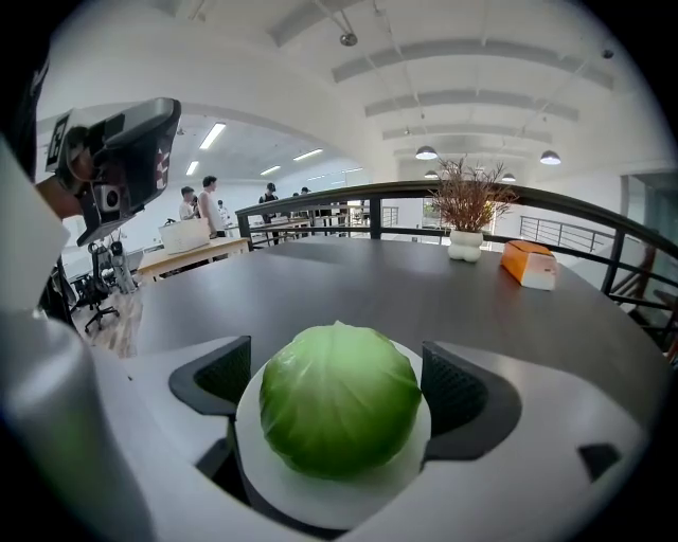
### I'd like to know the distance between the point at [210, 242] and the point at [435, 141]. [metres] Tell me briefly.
Estimated: 6.908 metres.

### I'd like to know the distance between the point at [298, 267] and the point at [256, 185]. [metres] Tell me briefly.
Estimated: 7.547 metres.

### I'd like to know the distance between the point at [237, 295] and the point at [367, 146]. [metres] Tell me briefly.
Estimated: 4.940 metres.

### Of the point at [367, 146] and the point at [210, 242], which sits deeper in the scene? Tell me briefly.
I think the point at [367, 146].

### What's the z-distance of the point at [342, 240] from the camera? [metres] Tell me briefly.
Approximately 0.748 metres.

